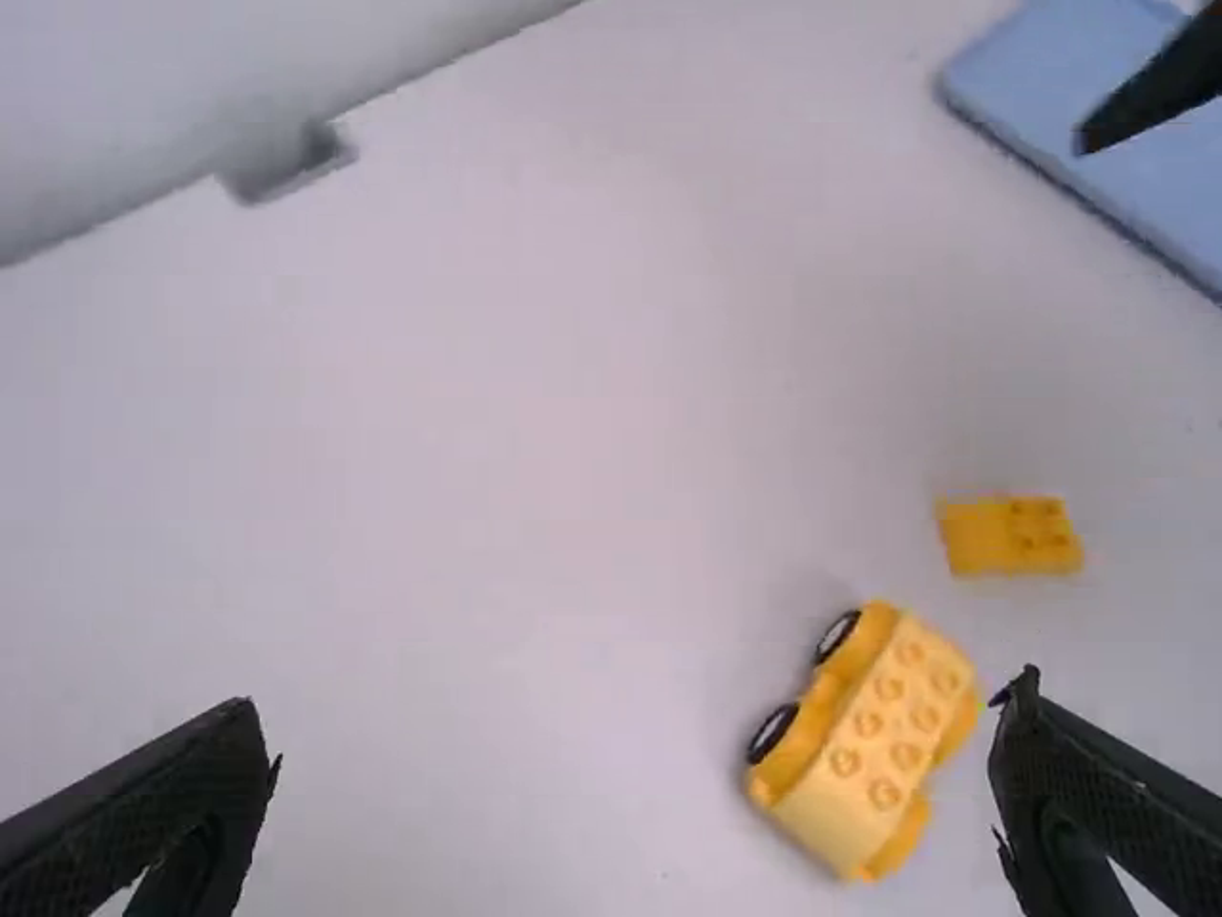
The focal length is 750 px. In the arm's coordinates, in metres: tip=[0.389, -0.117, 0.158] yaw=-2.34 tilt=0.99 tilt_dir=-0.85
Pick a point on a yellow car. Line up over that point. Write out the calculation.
Yellow car: at (842, 759)
Where the gripper would land: (562, 841)
Offset right in the image: about 0.092 m
Offset up in the image: about 0.023 m
Image right, in the arm's axes = (cos(yaw), sin(yaw)) = (cos(-2.34), sin(-2.34)) = (-0.696, -0.718)
Image up, in the arm's axes = (-sin(yaw), cos(yaw)) = (0.718, -0.696)
Move = offset right * image right + offset up * image up = 0.092 * (-0.696, -0.718) + 0.023 * (0.718, -0.696) = (-0.048, -0.082) m
Target = tip + move = (0.389, -0.117) + (-0.048, -0.082) = (0.341, -0.199) m
Distance to move = sqrt((-0.048)^2 + (-0.082)^2) = 0.095 m
Already lined up (within 0.02 m)? 0.095 >= 0.02, so no
